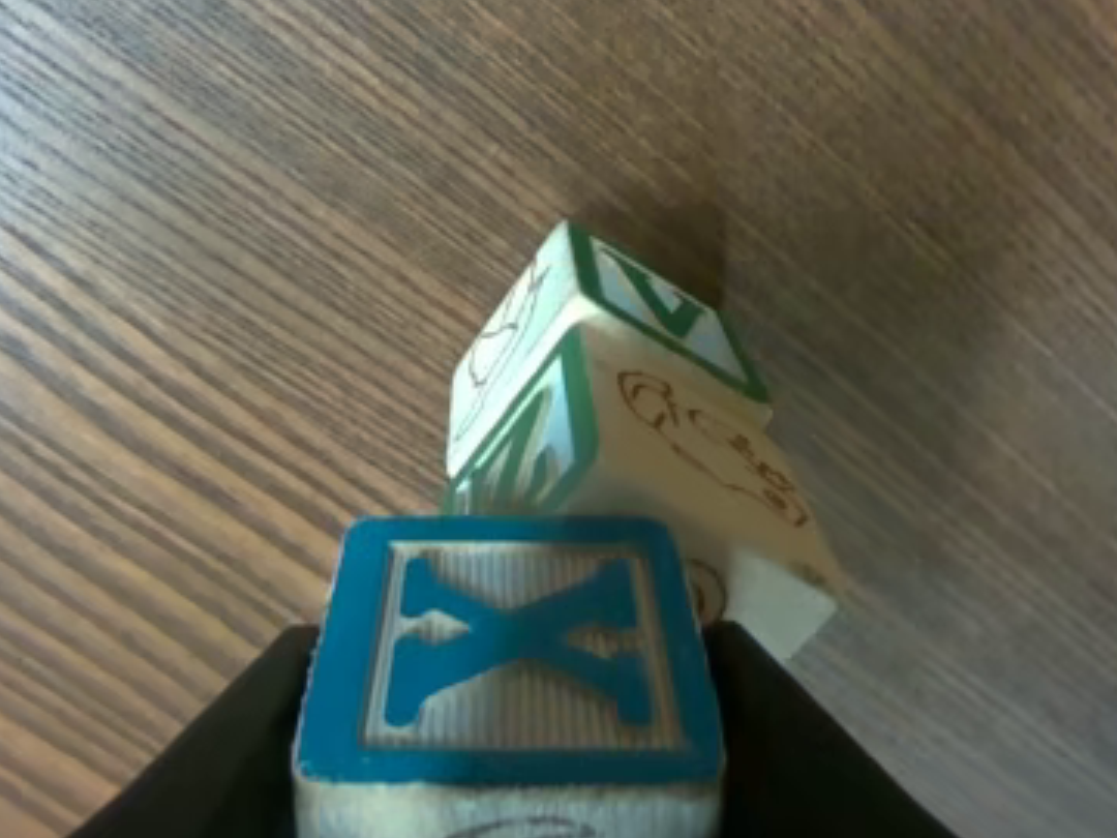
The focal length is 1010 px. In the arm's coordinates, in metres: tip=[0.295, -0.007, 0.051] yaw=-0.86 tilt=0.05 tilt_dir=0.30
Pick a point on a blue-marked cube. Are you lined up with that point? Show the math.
Blue-marked cube: pixel (507, 724)
Where the gripper would land: (508, 372)
Gap right in the picture ≈ -0.001 m
Gap up in the picture ≈ 0.013 m (measured parallel to the ground, though from here the point appears below the landing spot)
Picture right, in the arm's axes = (cos(yaw), sin(yaw)) = (cos(-0.86), sin(-0.86)) = (0.652, -0.758)
Picture up, in the arm's axes = (-sin(yaw), cos(yaw)) = (0.758, 0.652)
Move = gap right · picture right + gap up · picture up = -0.001 · (0.652, -0.758) + 0.013 · (0.758, 0.652) = (0.009, 0.009) m
Goal = tip + move = (0.295, -0.007) + (0.009, 0.009) = (0.304, 0.002) m
Length of the move = √(0.009² + 0.009²) = 0.013 m
Lined up (within 0.02 m)? 0.013 < 0.02, so yes
